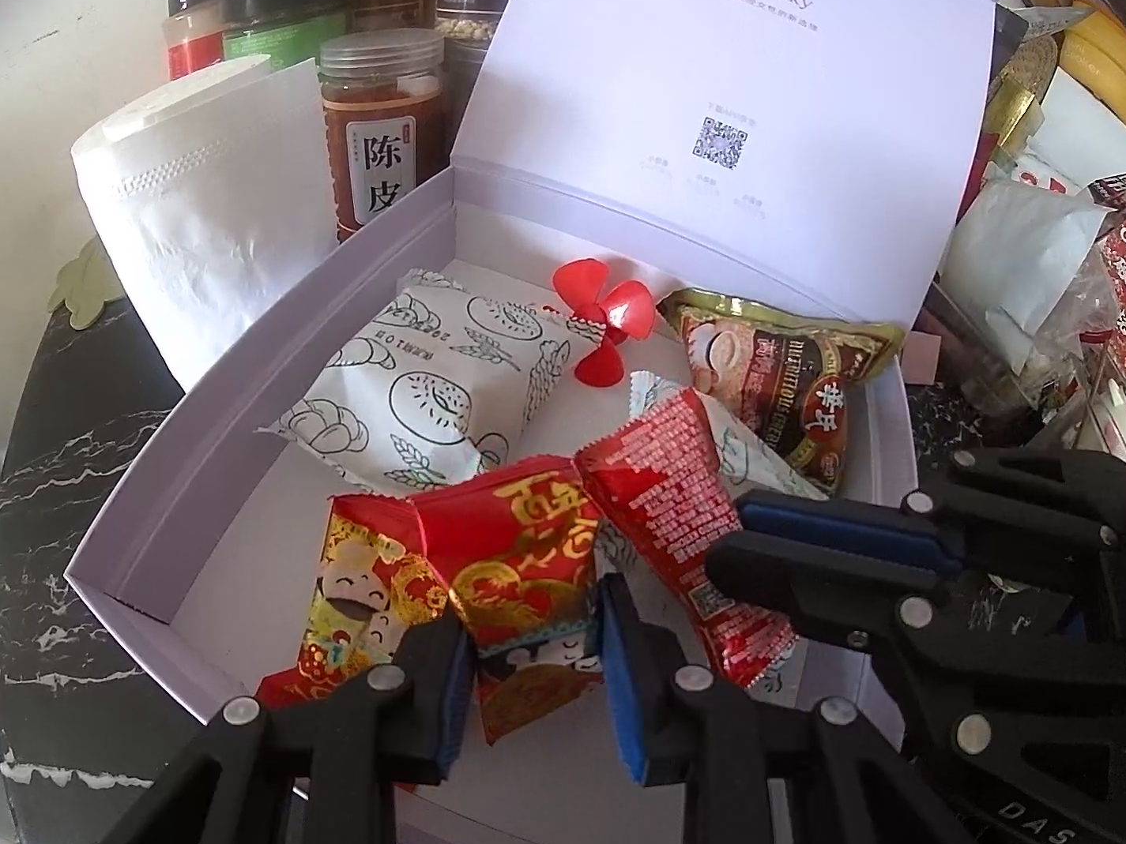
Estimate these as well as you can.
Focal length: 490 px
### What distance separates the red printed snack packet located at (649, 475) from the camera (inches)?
4.2 inches

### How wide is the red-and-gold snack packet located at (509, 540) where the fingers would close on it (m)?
0.029 metres

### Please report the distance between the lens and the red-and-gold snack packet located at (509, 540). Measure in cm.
9.8 centimetres

